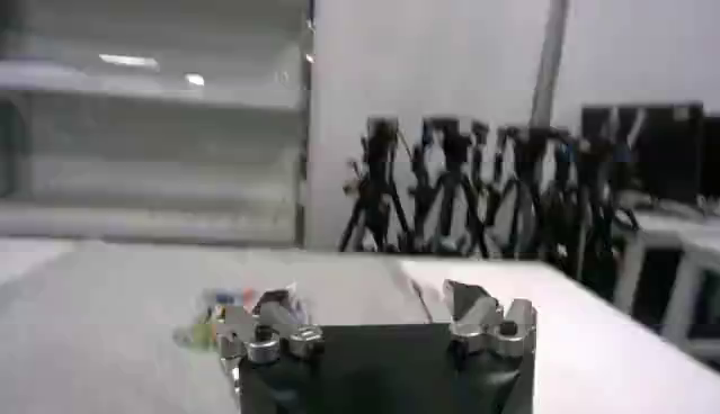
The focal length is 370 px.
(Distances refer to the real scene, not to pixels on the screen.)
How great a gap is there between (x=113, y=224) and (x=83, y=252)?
16.60 inches

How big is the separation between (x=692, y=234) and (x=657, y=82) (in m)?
0.999

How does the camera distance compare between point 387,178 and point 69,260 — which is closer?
point 69,260

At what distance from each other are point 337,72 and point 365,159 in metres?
0.512

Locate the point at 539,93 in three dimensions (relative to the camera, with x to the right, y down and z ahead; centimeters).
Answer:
(82.6, -52.1, 170.8)

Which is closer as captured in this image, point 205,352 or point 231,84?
point 205,352

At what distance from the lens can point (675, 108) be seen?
1266 mm

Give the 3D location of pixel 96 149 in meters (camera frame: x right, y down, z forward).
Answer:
(-0.904, -0.199, 1.283)

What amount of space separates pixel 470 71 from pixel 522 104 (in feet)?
0.977

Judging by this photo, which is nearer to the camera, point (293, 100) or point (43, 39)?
point (293, 100)

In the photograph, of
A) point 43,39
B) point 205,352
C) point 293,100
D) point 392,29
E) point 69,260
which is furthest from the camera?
point 392,29

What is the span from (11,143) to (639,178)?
7.393 feet

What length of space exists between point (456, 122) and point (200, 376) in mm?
1079

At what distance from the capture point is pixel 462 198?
1.355 metres

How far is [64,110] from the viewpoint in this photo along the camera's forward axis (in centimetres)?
124.9

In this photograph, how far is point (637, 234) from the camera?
4.078 feet

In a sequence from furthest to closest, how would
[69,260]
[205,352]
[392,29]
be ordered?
1. [392,29]
2. [69,260]
3. [205,352]

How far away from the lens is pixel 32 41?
4.010ft

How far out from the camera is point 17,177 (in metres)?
1.246

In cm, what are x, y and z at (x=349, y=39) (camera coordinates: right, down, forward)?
(-4.1, -68.2, 153.2)

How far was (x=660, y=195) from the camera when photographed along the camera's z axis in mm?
1355

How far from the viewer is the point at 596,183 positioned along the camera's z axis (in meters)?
1.324

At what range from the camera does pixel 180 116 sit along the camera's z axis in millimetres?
1302
